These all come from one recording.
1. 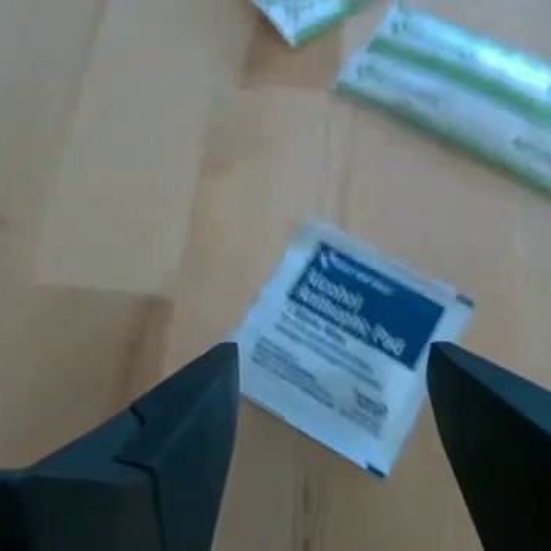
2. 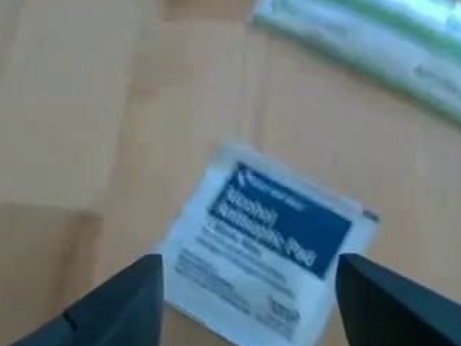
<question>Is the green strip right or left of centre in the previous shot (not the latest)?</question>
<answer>right</answer>
